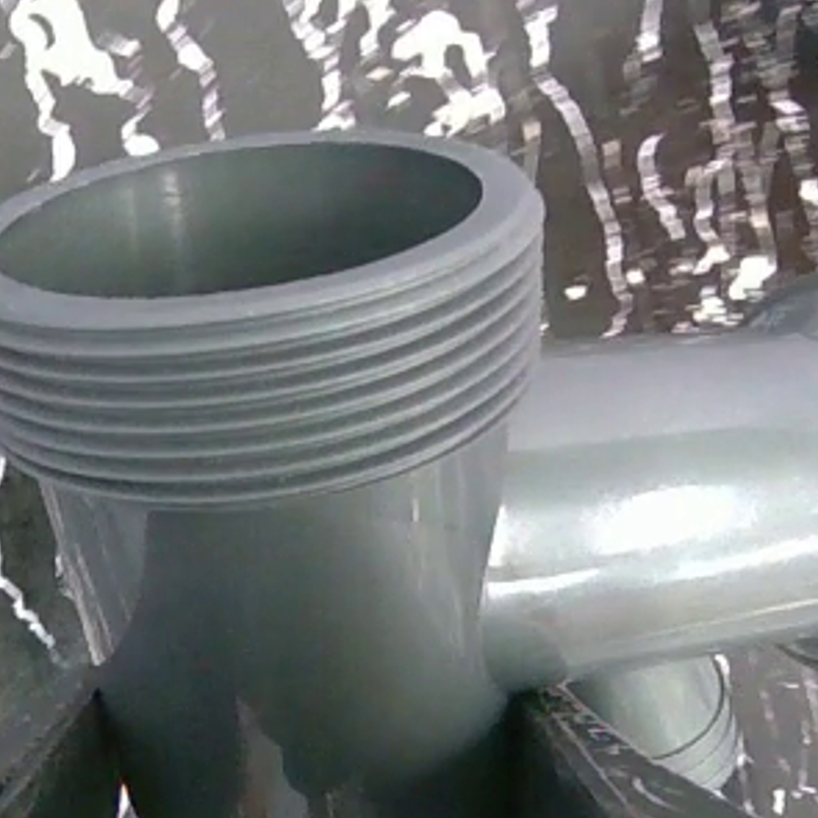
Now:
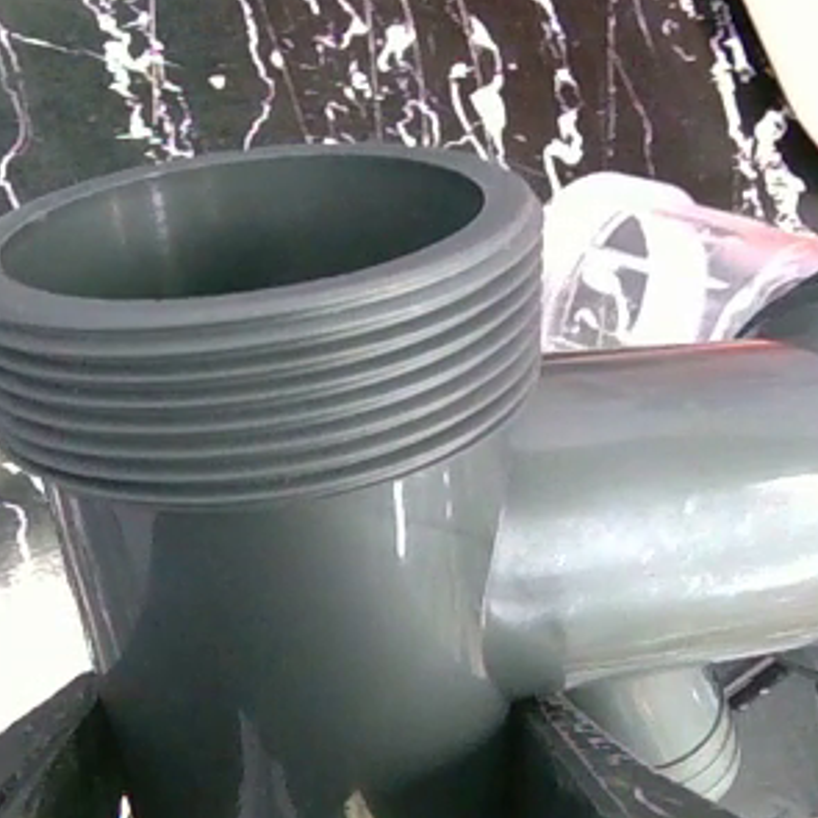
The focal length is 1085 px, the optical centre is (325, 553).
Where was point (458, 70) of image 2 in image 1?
hidden
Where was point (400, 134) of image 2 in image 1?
hidden
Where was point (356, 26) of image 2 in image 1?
[716, 254]
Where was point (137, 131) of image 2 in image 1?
hidden
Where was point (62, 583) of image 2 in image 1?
hidden
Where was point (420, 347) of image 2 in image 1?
moved
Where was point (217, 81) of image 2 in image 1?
[574, 292]
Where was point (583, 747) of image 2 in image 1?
on the gripper
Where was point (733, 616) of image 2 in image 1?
moved
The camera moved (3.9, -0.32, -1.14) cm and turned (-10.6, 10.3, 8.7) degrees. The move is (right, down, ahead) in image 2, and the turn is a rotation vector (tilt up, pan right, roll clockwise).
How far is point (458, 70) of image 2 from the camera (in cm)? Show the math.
In image 1: hidden, so can't triangulate
Depth ≈ 43.5 cm
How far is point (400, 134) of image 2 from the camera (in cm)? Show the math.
In image 1: hidden, so can't triangulate
Depth ≈ 42.2 cm
